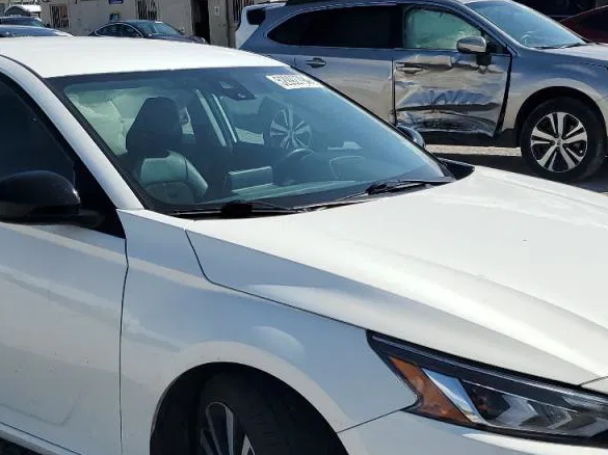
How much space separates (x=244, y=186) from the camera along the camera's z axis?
12.0 ft

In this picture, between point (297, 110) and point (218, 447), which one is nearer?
point (218, 447)

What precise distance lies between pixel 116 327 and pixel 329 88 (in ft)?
6.21

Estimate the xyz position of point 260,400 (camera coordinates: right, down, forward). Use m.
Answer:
(-0.12, 0.46, 2.92)

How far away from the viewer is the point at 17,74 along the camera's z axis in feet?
12.8

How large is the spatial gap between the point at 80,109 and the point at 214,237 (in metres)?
0.85

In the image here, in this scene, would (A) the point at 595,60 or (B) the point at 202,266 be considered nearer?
(B) the point at 202,266

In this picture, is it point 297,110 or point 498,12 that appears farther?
point 498,12

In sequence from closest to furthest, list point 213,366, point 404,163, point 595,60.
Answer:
point 213,366
point 404,163
point 595,60

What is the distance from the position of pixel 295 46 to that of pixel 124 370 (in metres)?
8.84

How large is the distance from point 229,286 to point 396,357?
0.56 m

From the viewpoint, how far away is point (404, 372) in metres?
2.70

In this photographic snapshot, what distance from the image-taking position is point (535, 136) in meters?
10.7

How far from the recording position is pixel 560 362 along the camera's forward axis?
2.66 meters

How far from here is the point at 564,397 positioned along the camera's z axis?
261 cm

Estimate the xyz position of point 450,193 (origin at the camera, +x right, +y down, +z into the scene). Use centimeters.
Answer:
(51, -11, 391)

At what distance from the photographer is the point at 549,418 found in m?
2.61

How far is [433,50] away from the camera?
35.8 feet

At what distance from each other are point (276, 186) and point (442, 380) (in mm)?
1217

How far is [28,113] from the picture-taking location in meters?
3.78

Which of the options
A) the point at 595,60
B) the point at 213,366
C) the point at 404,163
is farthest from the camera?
the point at 595,60

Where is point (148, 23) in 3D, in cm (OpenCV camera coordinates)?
(-415, -540, 2995)

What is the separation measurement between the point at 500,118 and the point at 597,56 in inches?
39.8
